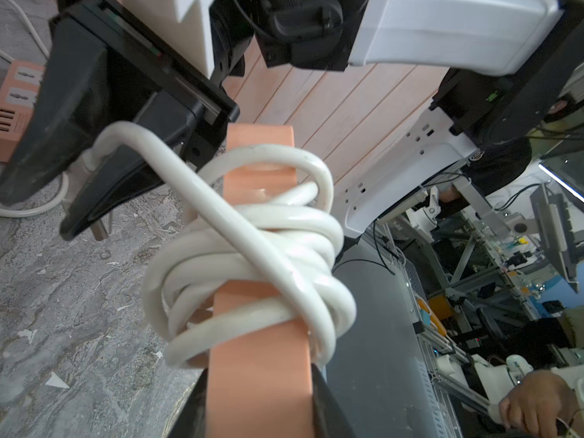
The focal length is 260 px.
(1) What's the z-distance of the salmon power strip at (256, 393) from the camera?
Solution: 0.069 m
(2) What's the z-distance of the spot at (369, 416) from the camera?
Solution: 0.451 m
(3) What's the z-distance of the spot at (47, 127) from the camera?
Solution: 0.093 m
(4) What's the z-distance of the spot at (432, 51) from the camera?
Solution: 0.249 m
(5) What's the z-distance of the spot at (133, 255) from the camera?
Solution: 0.313 m
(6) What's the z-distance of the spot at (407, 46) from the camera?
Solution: 0.236 m
